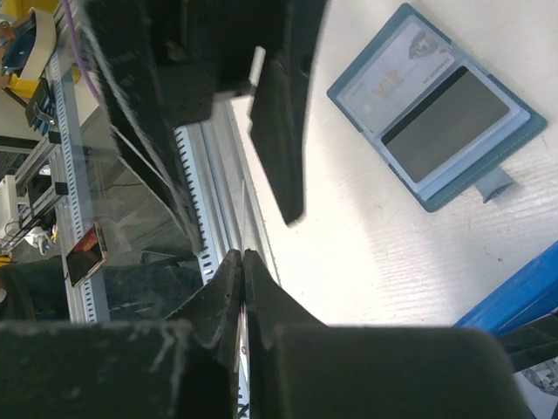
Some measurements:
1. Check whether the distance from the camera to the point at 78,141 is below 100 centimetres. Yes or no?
Yes
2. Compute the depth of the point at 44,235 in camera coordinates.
Approximately 90.0 centimetres
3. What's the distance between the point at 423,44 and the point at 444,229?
Approximately 15.9 centimetres
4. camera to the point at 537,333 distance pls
Approximately 28.2 centimetres
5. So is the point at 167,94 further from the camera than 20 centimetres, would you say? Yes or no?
No
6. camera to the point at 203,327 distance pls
Approximately 7.4 centimetres
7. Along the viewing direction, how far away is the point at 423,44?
Approximately 33.4 centimetres
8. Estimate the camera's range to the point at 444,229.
Approximately 33.1 centimetres
